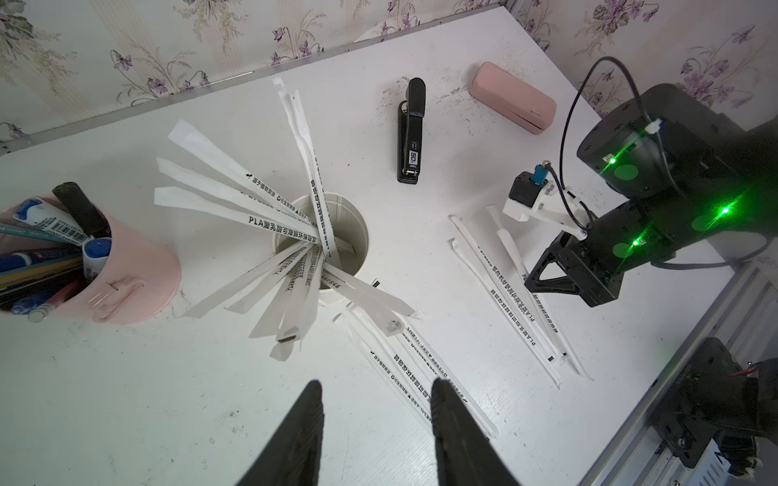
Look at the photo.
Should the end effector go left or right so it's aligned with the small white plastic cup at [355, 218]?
left
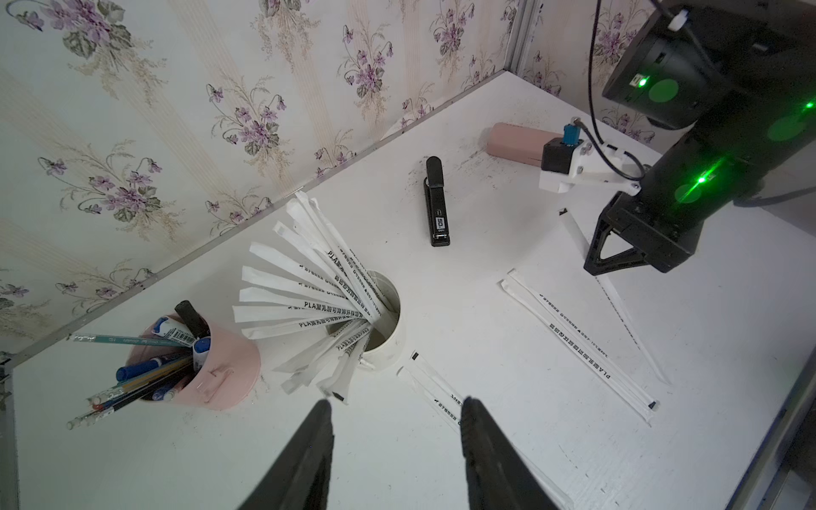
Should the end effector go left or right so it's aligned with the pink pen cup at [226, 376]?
left
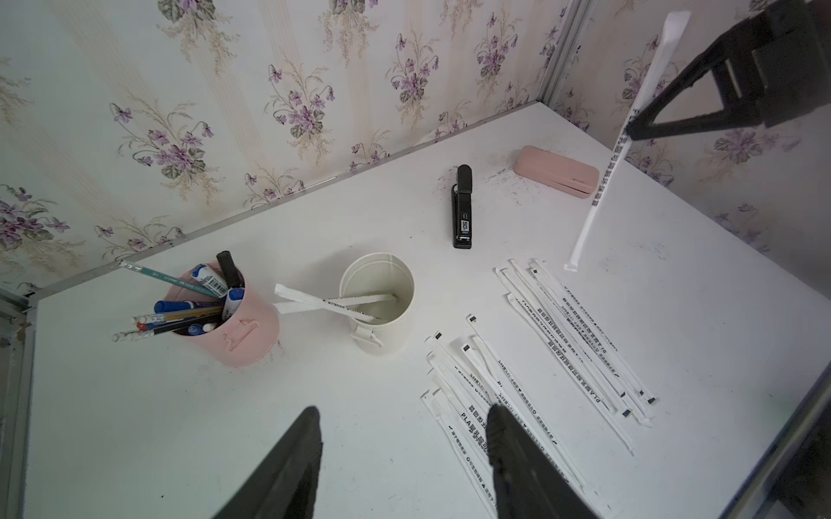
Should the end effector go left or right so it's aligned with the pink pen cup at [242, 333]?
left
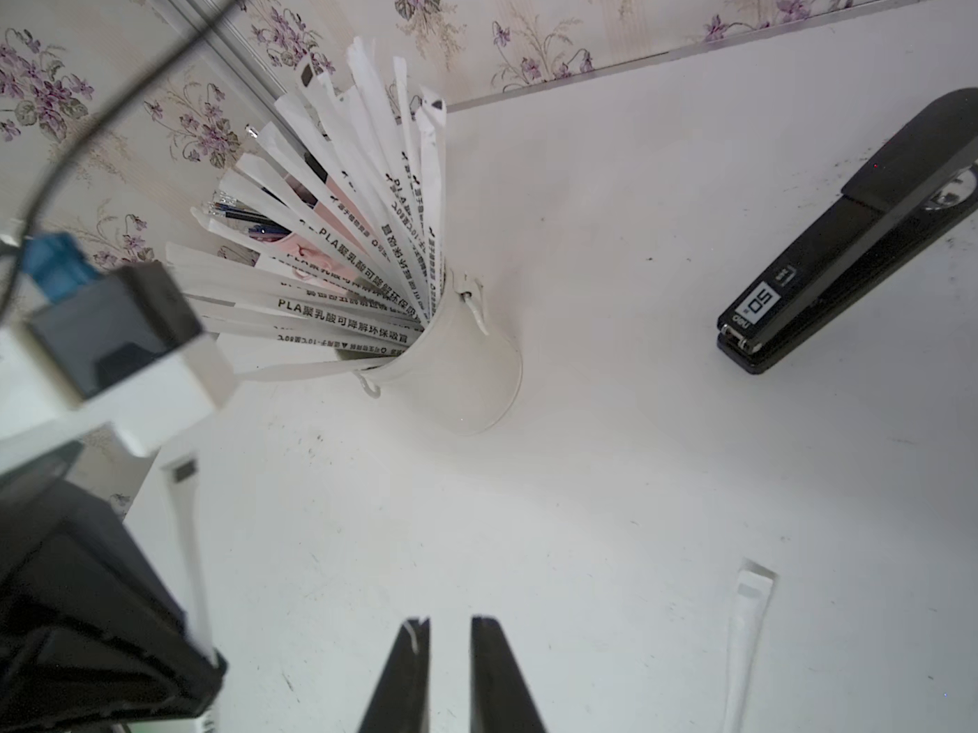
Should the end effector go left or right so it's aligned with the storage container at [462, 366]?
right
